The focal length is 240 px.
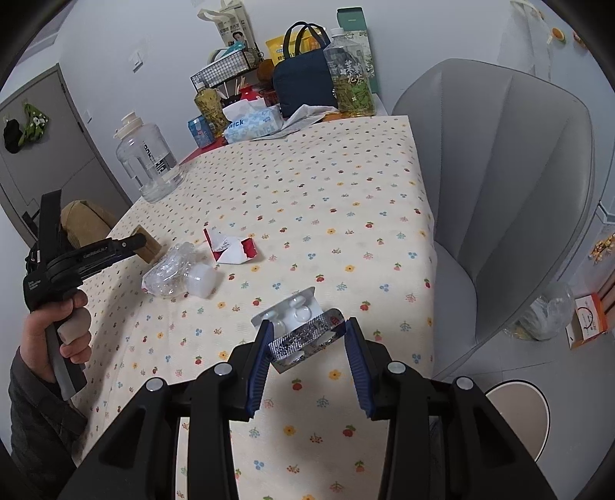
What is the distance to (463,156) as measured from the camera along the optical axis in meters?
0.375

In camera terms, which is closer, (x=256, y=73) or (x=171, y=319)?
(x=171, y=319)

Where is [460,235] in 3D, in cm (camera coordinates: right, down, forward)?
(36.0, -6.5, 46.9)

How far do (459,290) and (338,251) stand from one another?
400 mm

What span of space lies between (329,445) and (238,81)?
3.264 ft

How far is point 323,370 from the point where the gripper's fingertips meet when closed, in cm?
3.8

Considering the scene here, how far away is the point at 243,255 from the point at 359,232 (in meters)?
0.114

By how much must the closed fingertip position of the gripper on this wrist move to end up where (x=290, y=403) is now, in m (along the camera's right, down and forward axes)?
(-0.012, 0.054, 0.005)

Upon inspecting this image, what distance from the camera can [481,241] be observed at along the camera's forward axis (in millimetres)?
399

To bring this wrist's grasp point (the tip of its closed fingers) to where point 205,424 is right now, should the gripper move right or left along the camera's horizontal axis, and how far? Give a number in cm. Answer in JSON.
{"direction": "left", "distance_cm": 2.9}

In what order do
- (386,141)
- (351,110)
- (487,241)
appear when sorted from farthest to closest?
(351,110) → (487,241) → (386,141)

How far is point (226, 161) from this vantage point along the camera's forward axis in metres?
0.467

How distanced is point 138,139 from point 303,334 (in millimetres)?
538

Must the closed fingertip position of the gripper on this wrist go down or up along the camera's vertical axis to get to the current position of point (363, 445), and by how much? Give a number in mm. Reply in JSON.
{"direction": "down", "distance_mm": 70}

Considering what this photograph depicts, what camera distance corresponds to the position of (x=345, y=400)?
0.419 feet

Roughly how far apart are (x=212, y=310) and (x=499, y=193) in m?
0.489

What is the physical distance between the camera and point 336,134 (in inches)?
15.72

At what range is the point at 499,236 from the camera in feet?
1.102

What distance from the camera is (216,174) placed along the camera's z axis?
1.419 feet

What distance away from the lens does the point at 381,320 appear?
0.513 ft

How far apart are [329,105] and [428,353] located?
59.9 cm

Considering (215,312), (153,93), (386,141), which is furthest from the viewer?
(153,93)

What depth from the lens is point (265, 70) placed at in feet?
2.146

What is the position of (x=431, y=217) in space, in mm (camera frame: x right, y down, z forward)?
(141, -52, 239)

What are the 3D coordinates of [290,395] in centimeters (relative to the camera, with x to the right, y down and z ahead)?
(-1.1, 8.6, 13.8)

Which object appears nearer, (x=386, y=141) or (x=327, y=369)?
(x=327, y=369)

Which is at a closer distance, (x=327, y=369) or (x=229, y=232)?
(x=327, y=369)
